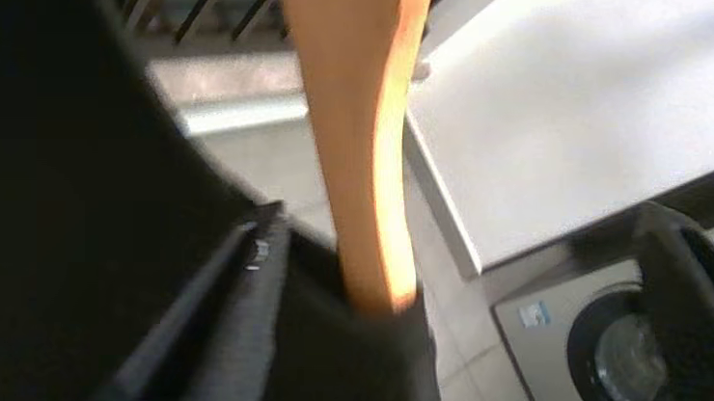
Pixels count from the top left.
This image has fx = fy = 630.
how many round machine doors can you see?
Just one
Which one is more in the foreground, point x=366, y=81 or point x=253, y=171?
point x=366, y=81
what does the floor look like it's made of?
Light-coloured tiles
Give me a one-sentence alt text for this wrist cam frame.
A blurry, tilted view of a long orange-brown object in front of a dark gripper, with a white surface and a front-loading machine behind.
i need the depth for the washing machine @ x=619, y=356
Report lengths in metres. Leave out the unit.
1.54
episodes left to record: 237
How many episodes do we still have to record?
237 episodes
How much more remote from the camera is point x=493, y=276 than point x=595, y=113? Report lengths in metres. Leave out the unit.
0.50
